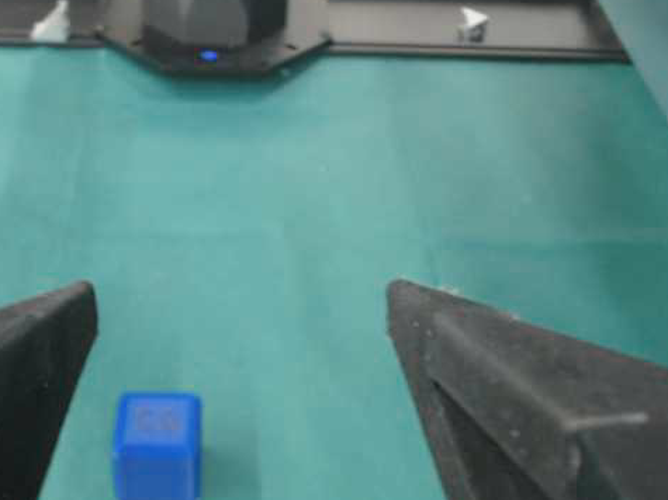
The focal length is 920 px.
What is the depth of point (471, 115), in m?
0.68
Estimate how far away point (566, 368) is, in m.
0.10
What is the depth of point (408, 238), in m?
0.58
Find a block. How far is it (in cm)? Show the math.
Pixel: (159, 447)
Opposite edges: (113, 448), (200, 448)
Size in the image = 200 - 113 = 87 px
Physical size: about 3.8 cm
Depth = focal length * physical size / size in the image = 920 * 3.8 / 87 = 40.2 cm
